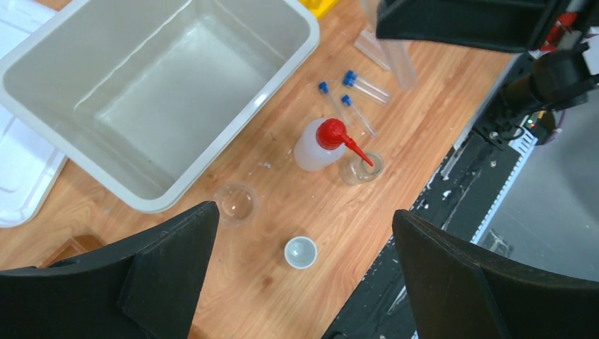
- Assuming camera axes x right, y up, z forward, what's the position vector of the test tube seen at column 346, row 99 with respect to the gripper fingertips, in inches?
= (2.7, 5.4, 13.7)
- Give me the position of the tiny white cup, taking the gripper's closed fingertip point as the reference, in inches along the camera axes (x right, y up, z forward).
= (-0.2, -3.5, 11.2)
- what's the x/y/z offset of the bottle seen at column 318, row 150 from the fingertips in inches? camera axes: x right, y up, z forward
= (0.7, 1.8, 8.8)
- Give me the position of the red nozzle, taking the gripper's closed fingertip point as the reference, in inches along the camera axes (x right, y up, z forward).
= (1.2, 2.5, 7.5)
